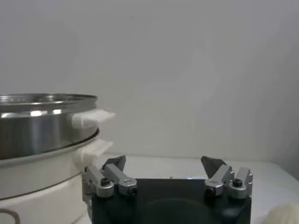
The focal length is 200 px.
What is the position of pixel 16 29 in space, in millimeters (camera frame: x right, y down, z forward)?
(-459, -285, 698)

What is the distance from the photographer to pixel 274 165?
2.073 ft

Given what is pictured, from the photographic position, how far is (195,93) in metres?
0.645

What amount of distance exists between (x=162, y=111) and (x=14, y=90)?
0.534m

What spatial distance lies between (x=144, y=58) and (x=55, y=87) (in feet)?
1.073

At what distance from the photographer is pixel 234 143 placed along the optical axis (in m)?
0.657

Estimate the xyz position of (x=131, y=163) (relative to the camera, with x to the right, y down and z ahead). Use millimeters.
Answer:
(-56, 164, 638)

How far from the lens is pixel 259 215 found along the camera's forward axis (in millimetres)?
386

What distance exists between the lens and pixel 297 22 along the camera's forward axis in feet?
1.912

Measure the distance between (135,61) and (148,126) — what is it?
21.9 cm

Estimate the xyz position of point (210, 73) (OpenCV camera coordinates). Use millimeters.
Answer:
(197, -122, 631)

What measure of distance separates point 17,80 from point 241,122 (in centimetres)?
78.7

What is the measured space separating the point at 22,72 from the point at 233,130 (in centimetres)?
75.5

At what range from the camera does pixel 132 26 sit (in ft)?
2.083

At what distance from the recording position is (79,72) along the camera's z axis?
0.680 m

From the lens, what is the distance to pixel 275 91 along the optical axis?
0.620m

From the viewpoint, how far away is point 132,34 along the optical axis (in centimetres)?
63.8
